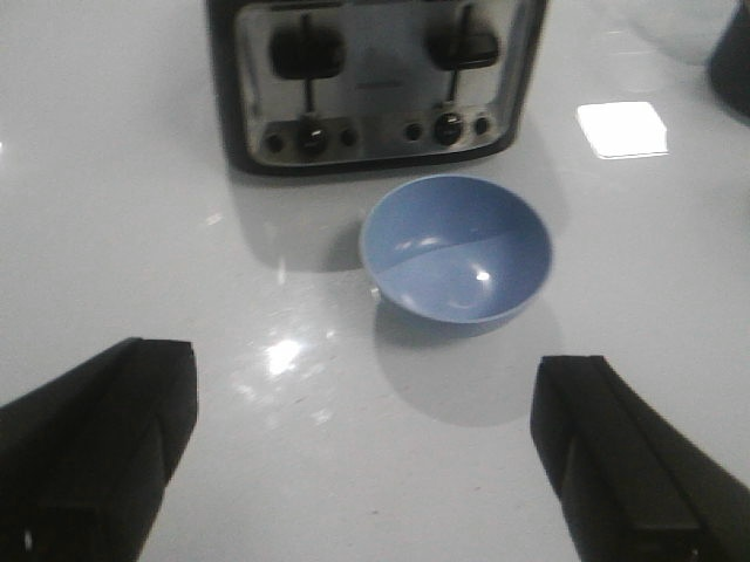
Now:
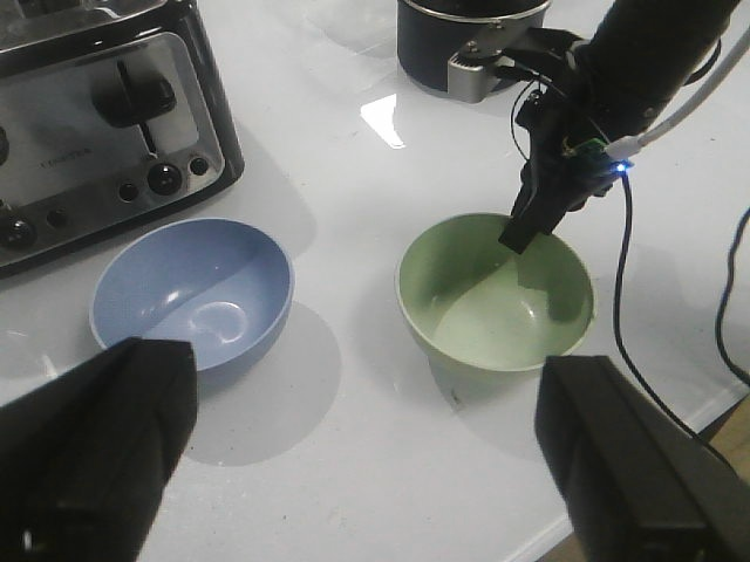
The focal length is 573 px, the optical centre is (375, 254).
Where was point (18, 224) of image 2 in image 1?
[315, 133]
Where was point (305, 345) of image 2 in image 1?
[534, 335]
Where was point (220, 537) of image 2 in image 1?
[418, 479]
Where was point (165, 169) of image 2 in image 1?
[453, 120]
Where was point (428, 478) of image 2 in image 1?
hidden
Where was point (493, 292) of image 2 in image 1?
out of view
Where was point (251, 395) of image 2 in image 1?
[472, 360]
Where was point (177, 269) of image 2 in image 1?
[436, 218]
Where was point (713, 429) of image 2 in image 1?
out of view
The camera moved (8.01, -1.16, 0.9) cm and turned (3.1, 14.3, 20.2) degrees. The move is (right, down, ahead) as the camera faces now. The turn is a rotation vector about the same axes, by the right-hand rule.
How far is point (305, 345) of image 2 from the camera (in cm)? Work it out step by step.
Match in image 1: (534, 335)
Lens distortion: small
With the camera's turn undone = (534, 335) rotated by (-3.1, -14.3, -20.2) degrees = (413, 329)
Parallax in x = 413 - 305 = 108 px
Pixels from centre = 413 - 375 = 38 px
Depth = (focal length * move right - pixels from centre * move ahead) / parallax = (573 * 8.01 - 38 * 0.9) / 108 = (4589.73 - 34.2) / 108 = 4555.53 / 108 = 42.2 cm
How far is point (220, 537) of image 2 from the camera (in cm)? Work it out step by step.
Match in image 1: (418, 479)
Lens distortion: small
With the camera's turn undone = (418, 479) rotated by (-3.1, -14.3, -20.2) degrees = (359, 510)
Parallax in x = 359 - 220 = 139 px
Pixels from centre = 359 - 375 = -16 px
Depth = (focal length * move right - pixels from centre * move ahead) / parallax = (573 * 8.01 - (-16) * 0.9) / 139 = (4589.73 - (-14.4)) / 139 = 4604.13 / 139 = 33.1 cm
